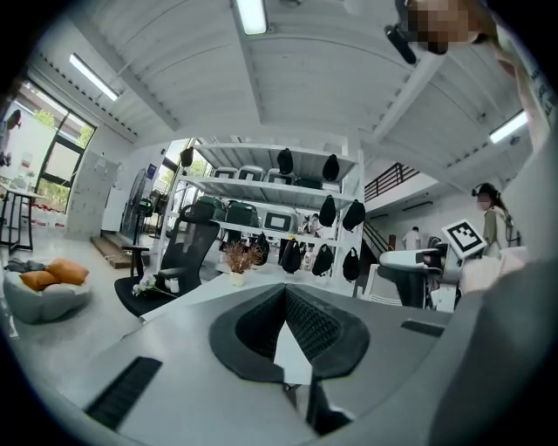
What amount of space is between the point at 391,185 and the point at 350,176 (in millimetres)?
3936

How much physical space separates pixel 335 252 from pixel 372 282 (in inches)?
27.06

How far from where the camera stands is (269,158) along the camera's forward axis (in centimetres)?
142.8

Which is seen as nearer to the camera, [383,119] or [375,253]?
[383,119]

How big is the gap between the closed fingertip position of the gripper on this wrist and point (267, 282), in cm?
88.9

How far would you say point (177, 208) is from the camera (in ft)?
14.691

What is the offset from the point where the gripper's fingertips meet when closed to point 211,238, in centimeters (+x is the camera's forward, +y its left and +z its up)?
(86.2, 56.6, -7.6)

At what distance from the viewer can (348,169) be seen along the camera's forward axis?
133.5cm

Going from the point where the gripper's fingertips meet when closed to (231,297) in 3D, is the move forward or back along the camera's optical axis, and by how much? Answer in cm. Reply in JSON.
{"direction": "back", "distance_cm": 2.7}

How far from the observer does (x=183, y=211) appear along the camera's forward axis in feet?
3.427

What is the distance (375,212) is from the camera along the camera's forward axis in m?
4.907

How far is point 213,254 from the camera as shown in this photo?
53.57 inches

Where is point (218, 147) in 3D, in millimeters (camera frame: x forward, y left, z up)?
(1282, 710, 837)

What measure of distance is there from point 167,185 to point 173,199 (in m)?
4.369

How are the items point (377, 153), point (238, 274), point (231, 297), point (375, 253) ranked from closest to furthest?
point (231, 297) < point (238, 274) < point (377, 153) < point (375, 253)

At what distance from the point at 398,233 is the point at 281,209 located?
5.025 metres

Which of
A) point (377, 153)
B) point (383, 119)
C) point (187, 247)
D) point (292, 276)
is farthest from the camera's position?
point (377, 153)

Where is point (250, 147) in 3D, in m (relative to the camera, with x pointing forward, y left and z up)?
(1.241, 0.322, 0.773)

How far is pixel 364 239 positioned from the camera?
16.947 ft

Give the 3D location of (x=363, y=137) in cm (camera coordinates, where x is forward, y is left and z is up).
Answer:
(172.2, -132.0, 138.1)

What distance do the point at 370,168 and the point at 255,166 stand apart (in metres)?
5.040

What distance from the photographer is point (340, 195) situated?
1109 millimetres

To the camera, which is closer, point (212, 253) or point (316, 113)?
point (212, 253)

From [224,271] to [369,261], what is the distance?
5.052 metres

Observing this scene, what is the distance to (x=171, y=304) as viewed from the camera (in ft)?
1.192

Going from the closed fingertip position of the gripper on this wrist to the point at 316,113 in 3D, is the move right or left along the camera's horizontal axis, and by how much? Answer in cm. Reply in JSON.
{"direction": "right", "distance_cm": 53.6}

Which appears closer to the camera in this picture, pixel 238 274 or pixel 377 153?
pixel 238 274
